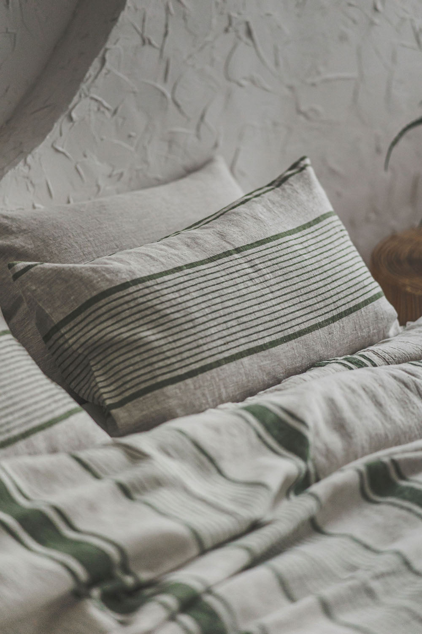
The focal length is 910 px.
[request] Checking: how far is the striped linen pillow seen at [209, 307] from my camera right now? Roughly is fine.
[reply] Maybe 166 cm.
